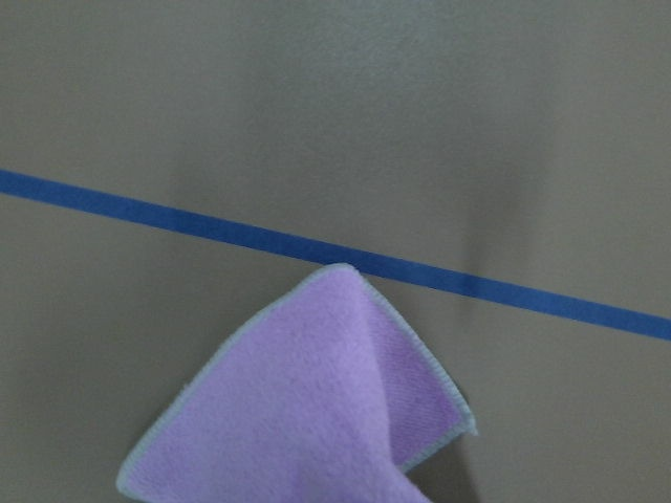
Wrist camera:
Q: Roughly how far is the surface at (553, 108) from the surface at (220, 186) in the actual scene? A rough figure will do.
A: Roughly 15 cm in a straight line.
Q: Looking at this photo, what's the depth of the surface at (655, 282)? A rough figure will do.
A: Close to 23 cm.
Q: Estimate the camera's range to the surface at (576, 93). A rough figure will do.
A: Approximately 22 cm.
Q: Compute the depth of the surface at (220, 186) in camera coordinates. A rough figure will do.
A: About 21 cm.
Q: For this image, determine the depth of the surface at (124, 471). A rough figure will do.
A: The depth is 21 cm.
